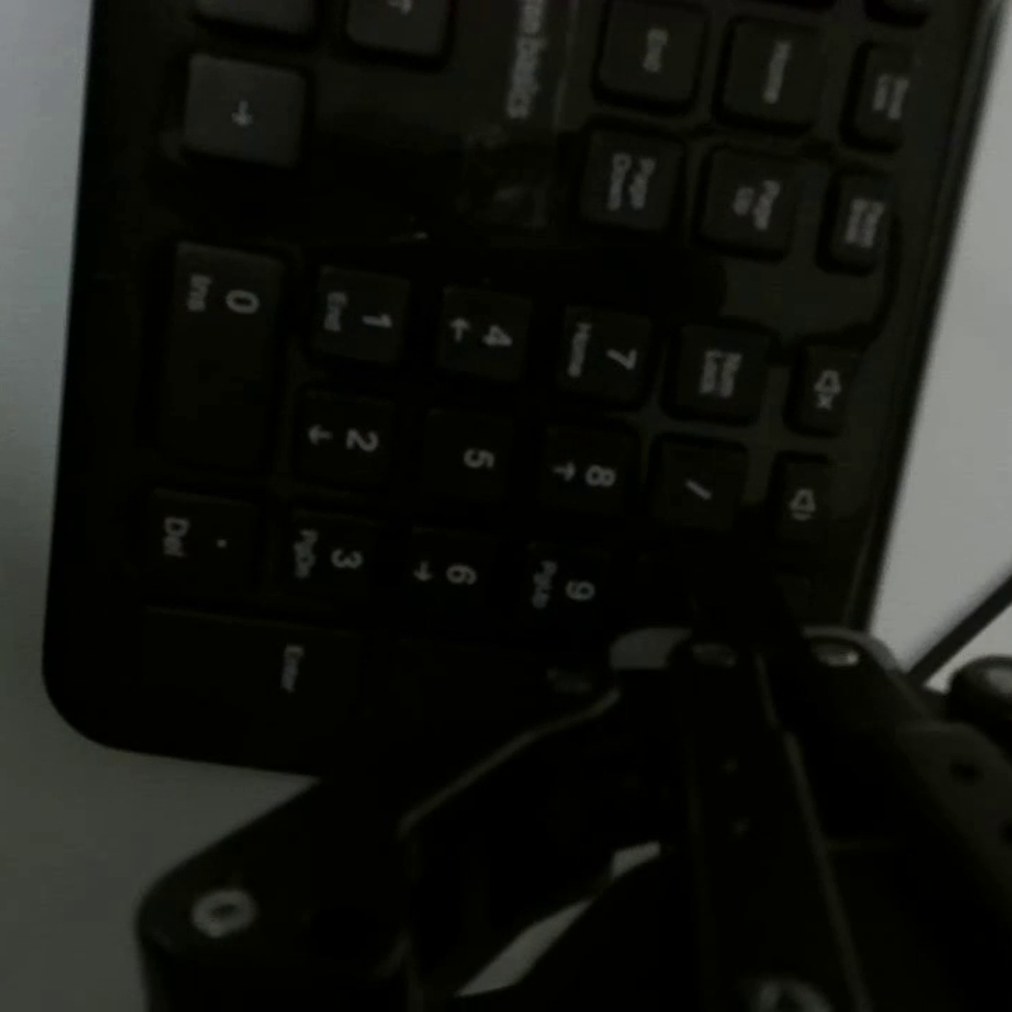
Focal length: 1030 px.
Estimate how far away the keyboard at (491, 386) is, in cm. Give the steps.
Actual size ≈ 13.7 cm
Edges: (65, 386), (918, 386)
Apparent size = 918 - 65 = 853 px
Distance from the camera = focal length · actual size / apparent size = 1030 · 13.7 / 853 = 16.5 cm
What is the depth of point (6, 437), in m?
0.170
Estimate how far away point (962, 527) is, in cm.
20.3
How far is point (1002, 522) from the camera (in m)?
0.204
